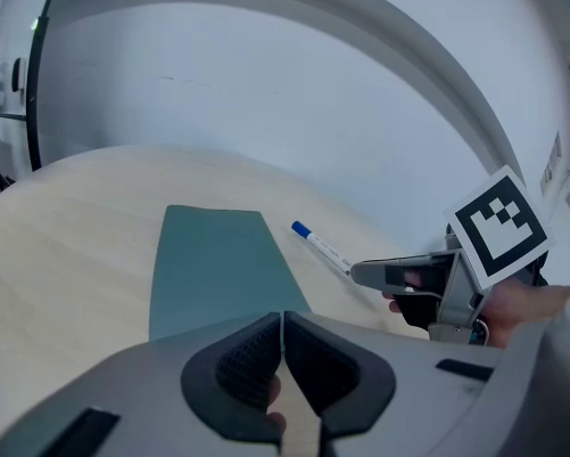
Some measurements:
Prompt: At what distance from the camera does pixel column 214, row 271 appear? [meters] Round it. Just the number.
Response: 0.17

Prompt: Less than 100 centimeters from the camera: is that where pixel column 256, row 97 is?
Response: yes

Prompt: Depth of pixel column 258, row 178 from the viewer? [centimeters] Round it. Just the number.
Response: 51

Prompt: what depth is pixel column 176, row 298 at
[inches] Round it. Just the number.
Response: 5

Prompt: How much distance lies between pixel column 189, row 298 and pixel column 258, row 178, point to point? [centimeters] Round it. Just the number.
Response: 43

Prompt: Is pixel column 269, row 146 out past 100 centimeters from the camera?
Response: no

